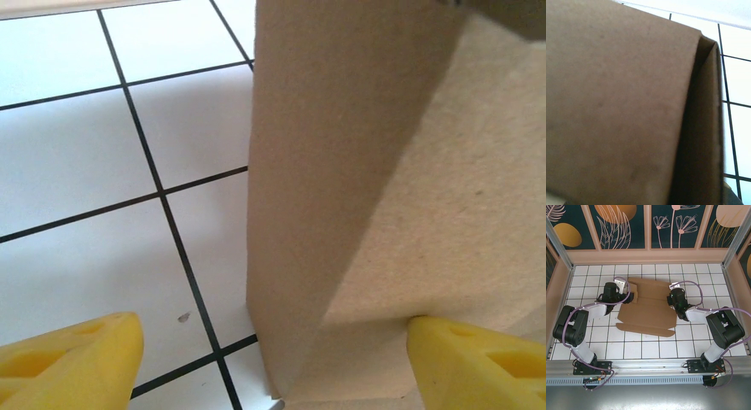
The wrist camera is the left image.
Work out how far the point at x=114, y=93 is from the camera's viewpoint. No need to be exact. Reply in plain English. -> Seen from the camera, the point at x=114, y=93 lies at a depth of 10 in.
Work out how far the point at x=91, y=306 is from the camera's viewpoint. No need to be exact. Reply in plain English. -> Seen from the camera, the point at x=91, y=306 lies at a depth of 7 in.
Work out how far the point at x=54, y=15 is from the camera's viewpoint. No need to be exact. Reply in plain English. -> Seen from the camera, the point at x=54, y=15 lies at a depth of 11 in.
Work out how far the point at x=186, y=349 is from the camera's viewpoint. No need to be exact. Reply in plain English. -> Seen from the camera, the point at x=186, y=349 lies at a depth of 7 in.
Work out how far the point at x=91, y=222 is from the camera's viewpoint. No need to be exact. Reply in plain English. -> Seen from the camera, the point at x=91, y=222 lies at a depth of 8 in.
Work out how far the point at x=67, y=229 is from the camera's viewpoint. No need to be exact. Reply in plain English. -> Seen from the camera, the point at x=67, y=229 lies at a depth of 7 in.
